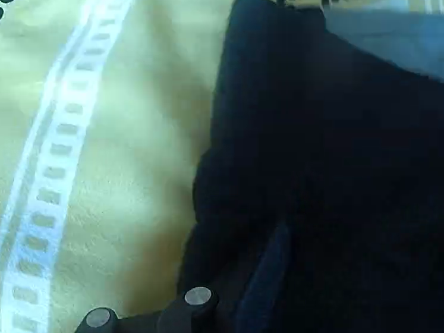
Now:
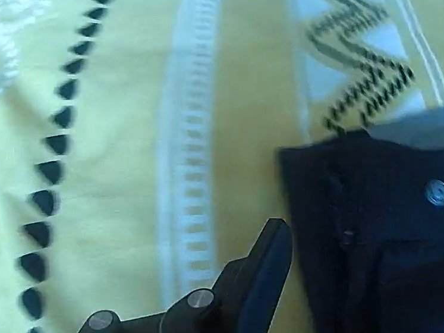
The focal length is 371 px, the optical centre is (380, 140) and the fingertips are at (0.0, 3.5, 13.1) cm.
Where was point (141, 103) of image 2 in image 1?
out of view
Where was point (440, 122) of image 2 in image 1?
[423, 25]
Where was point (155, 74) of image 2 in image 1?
out of view
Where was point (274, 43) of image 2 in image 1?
out of view
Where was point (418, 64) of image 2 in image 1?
out of view
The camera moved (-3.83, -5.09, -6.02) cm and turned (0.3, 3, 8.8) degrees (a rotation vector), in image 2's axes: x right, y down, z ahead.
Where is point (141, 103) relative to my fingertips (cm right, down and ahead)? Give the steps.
Same point in image 1: out of view, so can't triangulate
Depth ≈ 20.1 cm
Right of the camera ≈ -15.3 cm
Down from the camera ≈ -2.3 cm
From the fingertips = (right, down, depth) − fingertips = (-15.3, -2.3, 20.1) − (0.0, 3.5, 13.1) = (-15.3, -5.8, 7.0) cm
Between the fingers? no
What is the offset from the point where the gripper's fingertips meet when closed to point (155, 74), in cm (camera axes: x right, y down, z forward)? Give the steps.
Same point in image 1: out of view, so can't triangulate
Depth ≈ 21.6 cm
Right of the camera ≈ -15.3 cm
Down from the camera ≈ -4.5 cm
From the fingertips = (right, down, depth) − fingertips = (-15.3, -4.5, 21.6) − (0.0, 3.5, 13.1) = (-15.3, -8.0, 8.5) cm
Between the fingers? no
